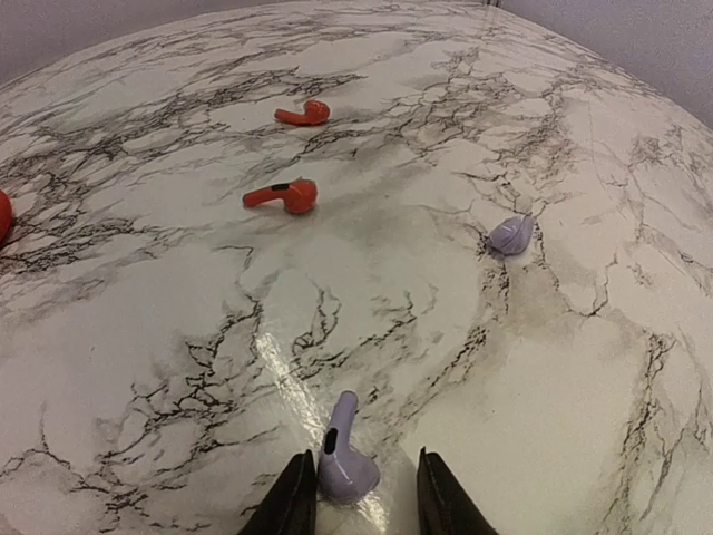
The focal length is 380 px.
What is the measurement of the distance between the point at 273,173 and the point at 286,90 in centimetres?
10.0

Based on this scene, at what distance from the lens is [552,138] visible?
0.239 meters

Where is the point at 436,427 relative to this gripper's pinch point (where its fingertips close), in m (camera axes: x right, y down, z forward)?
(0.022, -0.006, 0.016)

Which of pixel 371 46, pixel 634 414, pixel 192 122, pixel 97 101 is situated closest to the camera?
pixel 634 414

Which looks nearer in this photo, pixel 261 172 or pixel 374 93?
pixel 261 172

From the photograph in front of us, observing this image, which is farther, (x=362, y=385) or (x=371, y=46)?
(x=371, y=46)

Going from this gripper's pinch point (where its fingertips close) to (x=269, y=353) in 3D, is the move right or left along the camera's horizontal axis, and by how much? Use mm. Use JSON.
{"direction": "left", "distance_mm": 32}

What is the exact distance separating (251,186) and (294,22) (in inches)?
12.63

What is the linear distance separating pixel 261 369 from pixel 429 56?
12.96 inches

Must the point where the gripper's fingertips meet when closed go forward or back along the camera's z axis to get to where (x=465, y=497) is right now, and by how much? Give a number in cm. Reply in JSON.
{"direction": "back", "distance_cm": 2.5}

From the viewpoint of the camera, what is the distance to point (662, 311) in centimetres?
14.7

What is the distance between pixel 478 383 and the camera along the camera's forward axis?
11.9 cm

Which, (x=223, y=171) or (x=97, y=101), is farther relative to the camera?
(x=97, y=101)

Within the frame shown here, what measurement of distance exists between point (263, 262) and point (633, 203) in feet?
0.757

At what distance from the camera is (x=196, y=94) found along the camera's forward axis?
0.232 meters

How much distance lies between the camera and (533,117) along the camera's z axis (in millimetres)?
257

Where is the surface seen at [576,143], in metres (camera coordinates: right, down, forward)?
(0.161, -0.100, 0.242)

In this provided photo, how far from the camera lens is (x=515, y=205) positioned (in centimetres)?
18.2

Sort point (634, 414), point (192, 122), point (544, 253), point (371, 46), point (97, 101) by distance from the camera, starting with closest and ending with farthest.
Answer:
point (634, 414) < point (544, 253) < point (192, 122) < point (97, 101) < point (371, 46)

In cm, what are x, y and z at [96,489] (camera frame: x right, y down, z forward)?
(-8.2, 6.6, 8.2)

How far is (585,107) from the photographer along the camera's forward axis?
30.0cm

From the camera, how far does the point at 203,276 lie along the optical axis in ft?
0.446

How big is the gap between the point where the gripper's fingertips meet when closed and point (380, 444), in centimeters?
1.3

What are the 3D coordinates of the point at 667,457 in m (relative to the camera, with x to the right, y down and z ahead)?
(0.119, 0.071, 0.102)

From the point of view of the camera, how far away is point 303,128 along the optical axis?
0.207 meters

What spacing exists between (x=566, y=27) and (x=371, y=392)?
82.4 cm

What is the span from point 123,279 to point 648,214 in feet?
0.976
